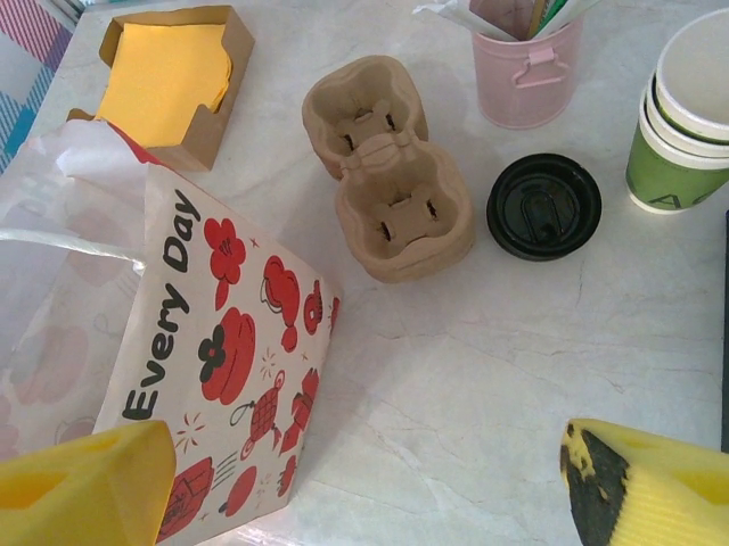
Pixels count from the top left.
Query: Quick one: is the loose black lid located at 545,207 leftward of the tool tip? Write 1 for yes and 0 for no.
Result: 0
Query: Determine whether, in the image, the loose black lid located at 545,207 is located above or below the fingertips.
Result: above
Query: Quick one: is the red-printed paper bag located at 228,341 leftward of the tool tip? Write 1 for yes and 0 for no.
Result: 1
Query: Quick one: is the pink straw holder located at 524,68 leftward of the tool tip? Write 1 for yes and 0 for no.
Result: 0
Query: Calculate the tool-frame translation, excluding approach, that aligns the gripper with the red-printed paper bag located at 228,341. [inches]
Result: left 3.1 inches / down 3.0 inches
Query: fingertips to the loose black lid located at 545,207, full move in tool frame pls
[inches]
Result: right 6.3 inches / down 1.9 inches / forward 12.2 inches
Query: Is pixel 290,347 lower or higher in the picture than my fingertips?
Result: higher
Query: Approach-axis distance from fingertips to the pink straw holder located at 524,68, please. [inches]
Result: 13.4 inches
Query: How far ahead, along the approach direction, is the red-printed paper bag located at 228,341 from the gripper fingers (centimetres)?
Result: 14.8 centimetres
